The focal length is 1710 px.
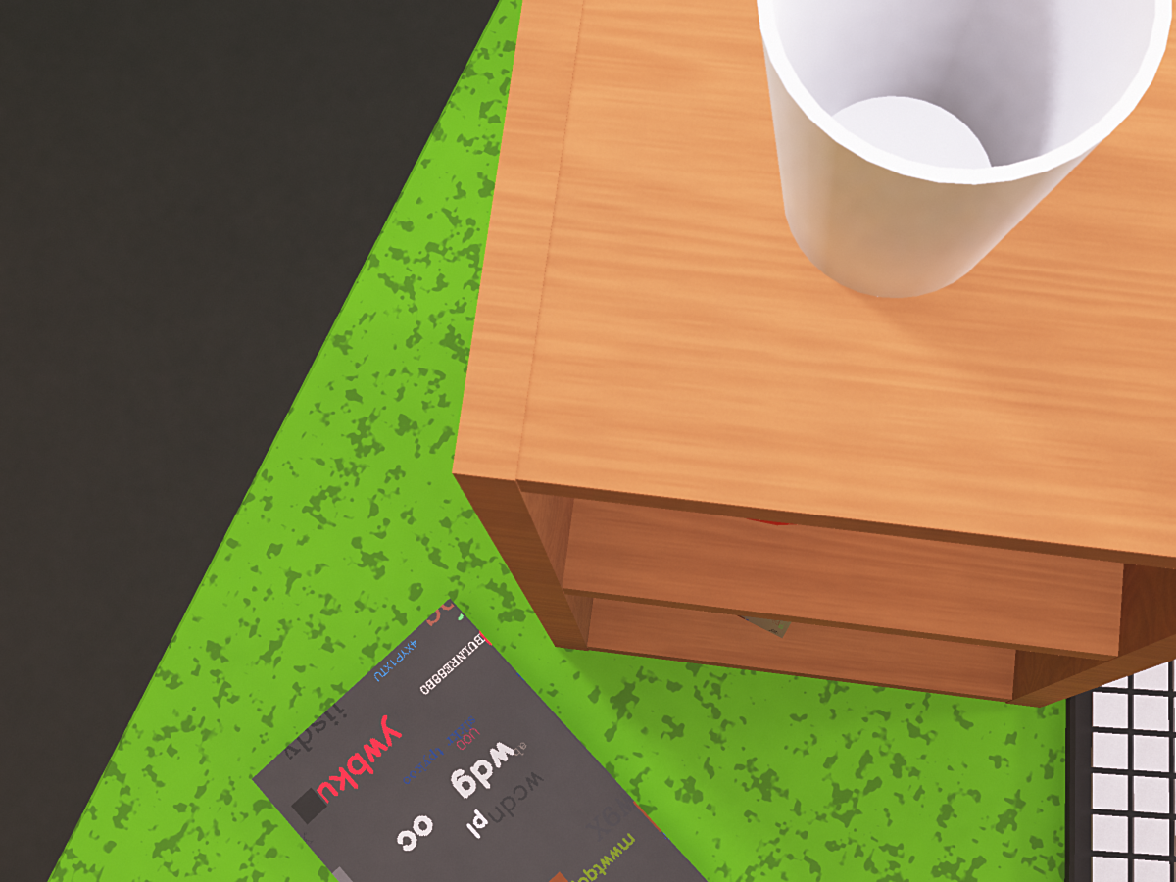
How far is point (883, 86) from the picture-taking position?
453 mm

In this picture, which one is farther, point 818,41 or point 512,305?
point 512,305

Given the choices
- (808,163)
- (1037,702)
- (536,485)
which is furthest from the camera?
(1037,702)

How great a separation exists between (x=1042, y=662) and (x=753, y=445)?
14.20 inches

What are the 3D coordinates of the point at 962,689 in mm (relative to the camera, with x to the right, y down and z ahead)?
(178, 118, 814)

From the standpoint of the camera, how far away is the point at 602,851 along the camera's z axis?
0.807 meters

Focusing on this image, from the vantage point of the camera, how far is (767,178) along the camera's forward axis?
45.9 cm

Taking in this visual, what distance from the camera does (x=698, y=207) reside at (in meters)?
0.458

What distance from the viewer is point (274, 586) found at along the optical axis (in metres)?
0.858

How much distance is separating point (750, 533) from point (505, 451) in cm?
21.1

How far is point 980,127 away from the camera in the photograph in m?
0.450

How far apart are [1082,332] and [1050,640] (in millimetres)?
208

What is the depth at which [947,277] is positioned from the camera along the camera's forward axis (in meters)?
0.433

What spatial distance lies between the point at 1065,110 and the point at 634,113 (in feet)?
0.395

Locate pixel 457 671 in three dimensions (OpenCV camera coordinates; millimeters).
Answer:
(-63, 112, 829)

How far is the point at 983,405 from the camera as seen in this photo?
1.450 ft

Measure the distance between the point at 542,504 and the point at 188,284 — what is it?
44.03 inches

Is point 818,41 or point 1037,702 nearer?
point 818,41

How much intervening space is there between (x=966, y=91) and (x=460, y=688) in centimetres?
46.6

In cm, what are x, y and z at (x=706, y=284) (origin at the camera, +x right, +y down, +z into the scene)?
(3.1, -4.1, 45.3)

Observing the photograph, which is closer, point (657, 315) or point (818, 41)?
point (818, 41)

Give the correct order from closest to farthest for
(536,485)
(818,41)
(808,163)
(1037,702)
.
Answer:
(808,163)
(818,41)
(536,485)
(1037,702)

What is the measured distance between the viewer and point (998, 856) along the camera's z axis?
812mm
